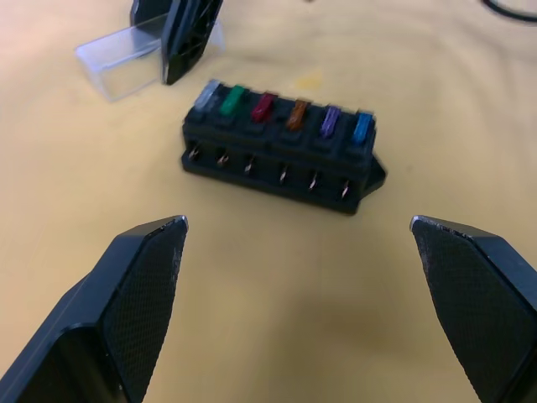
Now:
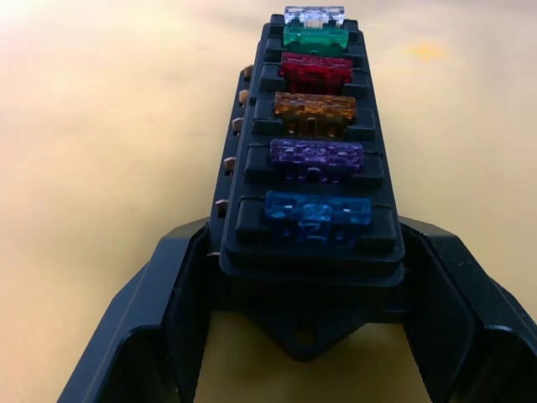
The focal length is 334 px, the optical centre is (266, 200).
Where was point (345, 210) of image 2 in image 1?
moved
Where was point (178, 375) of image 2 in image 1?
on the gripper
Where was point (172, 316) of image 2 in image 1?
on the gripper
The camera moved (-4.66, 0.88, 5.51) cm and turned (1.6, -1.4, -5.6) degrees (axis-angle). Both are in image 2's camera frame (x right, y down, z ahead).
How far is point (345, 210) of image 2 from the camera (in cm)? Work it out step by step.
In image 1: it moved, so can't triangulate
Depth ≈ 6.8 cm
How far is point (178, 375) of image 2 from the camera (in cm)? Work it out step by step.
In image 1: it moves with the camera, so can't triangulate
Depth ≈ 6.1 cm
